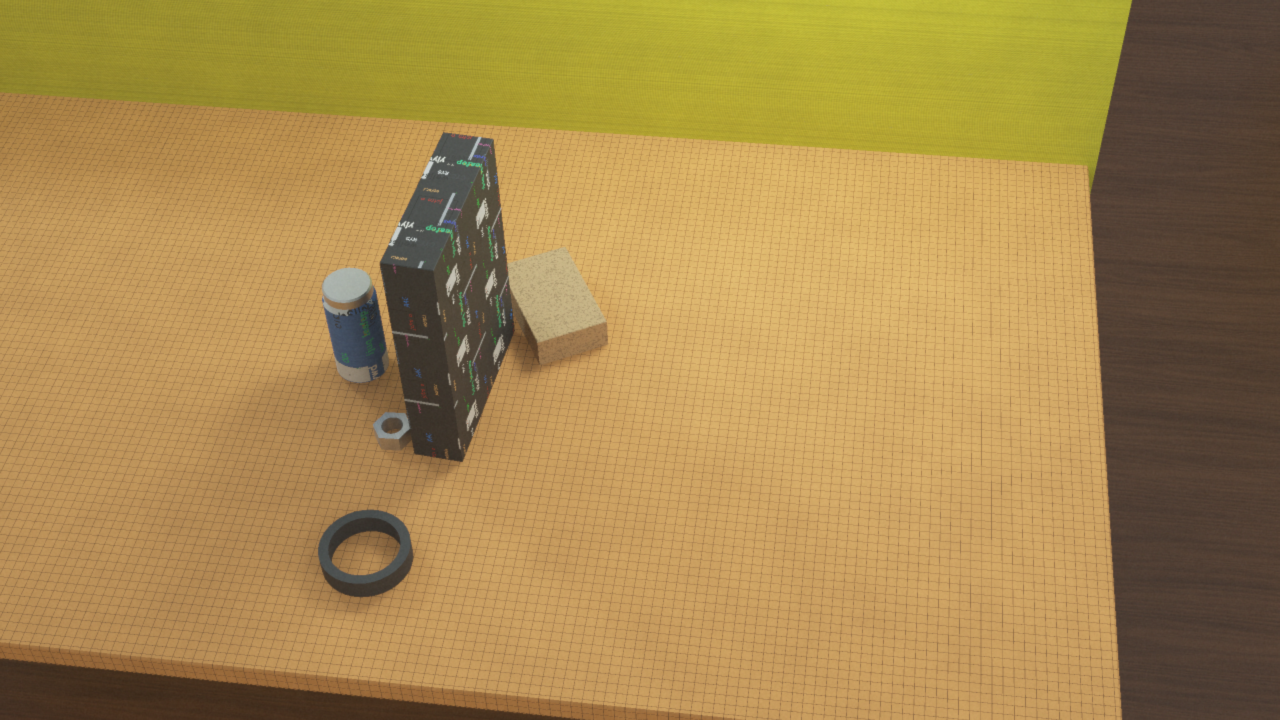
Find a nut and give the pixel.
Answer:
(391, 424)

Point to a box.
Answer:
(449, 295)

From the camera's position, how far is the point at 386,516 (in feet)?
6.11

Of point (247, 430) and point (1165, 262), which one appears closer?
point (247, 430)

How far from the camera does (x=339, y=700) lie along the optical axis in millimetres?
2562

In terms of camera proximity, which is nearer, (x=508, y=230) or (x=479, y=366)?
(x=479, y=366)

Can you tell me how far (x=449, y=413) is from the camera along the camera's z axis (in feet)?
6.19

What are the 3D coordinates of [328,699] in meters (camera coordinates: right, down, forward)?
(-0.458, 0.499, 2.564)

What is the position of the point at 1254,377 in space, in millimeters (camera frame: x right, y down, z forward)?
(1042, 30, 2956)

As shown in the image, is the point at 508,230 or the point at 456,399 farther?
the point at 508,230

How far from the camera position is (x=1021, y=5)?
2.10 metres

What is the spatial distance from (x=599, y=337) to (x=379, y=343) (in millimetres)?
256

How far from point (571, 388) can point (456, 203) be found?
0.31 m

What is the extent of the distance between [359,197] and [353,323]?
351 millimetres

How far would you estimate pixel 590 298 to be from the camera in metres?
2.06

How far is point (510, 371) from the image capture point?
2.04 metres

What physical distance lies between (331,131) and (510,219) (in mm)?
311

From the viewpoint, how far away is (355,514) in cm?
186.6

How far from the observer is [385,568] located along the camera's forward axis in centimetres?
181.6
